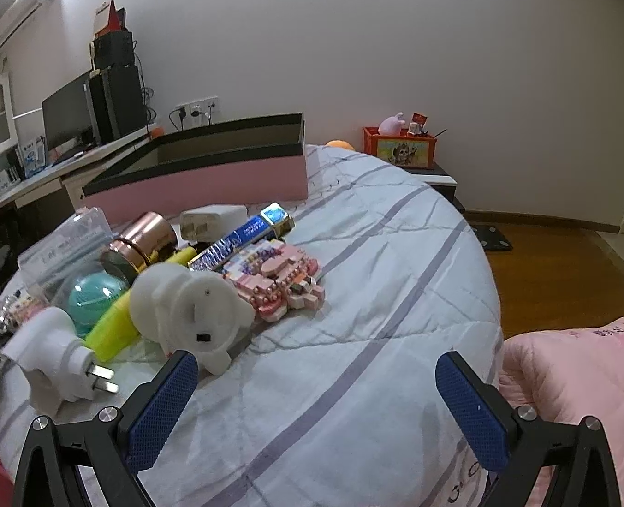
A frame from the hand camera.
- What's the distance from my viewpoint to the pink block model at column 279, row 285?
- It's about 15.3 centimeters away.
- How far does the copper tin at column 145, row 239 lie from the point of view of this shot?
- 18.4 centimeters from the camera.
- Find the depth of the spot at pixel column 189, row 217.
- 20.4 centimeters.
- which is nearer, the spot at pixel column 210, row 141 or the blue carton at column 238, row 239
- The blue carton at column 238, row 239 is closer to the camera.
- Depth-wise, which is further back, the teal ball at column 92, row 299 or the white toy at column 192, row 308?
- I'd go with the teal ball.
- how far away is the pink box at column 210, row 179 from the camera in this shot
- It's about 26.8 centimeters away.
